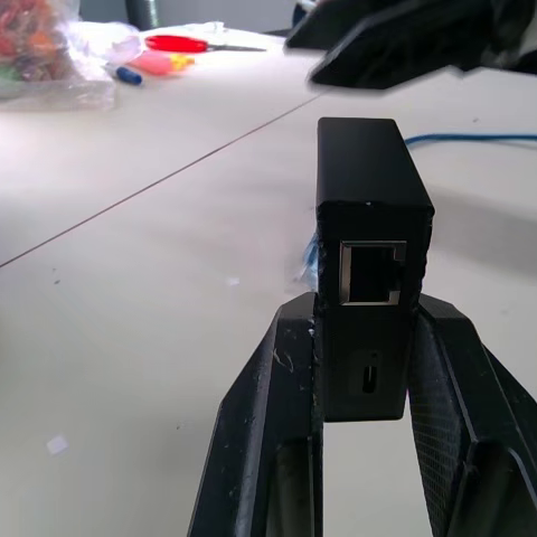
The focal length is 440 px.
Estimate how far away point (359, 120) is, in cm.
10.7
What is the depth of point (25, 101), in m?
0.406
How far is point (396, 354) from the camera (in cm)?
8.9
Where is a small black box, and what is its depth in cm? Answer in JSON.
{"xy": [376, 212], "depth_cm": 7.7}
